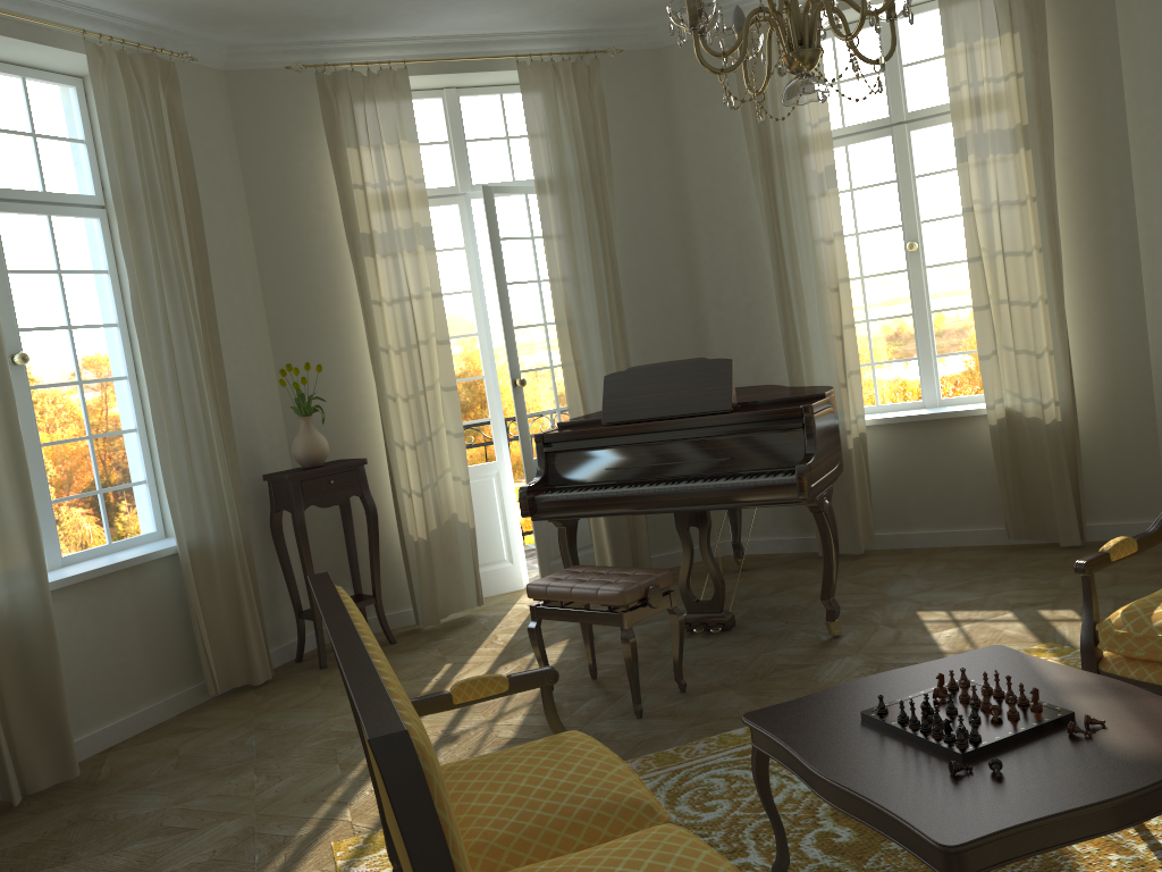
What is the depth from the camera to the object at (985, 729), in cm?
254.5
